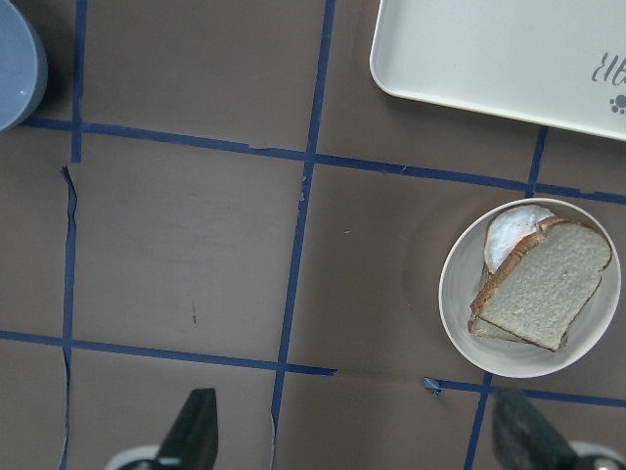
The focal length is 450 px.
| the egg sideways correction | right: 19.6 cm |
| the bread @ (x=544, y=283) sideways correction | right: 22.4 cm |
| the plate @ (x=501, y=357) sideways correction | right: 19.8 cm |
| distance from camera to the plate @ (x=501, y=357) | 51.3 cm |
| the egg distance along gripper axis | 31.6 cm |
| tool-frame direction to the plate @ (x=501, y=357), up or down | down |
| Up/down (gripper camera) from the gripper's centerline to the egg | up |
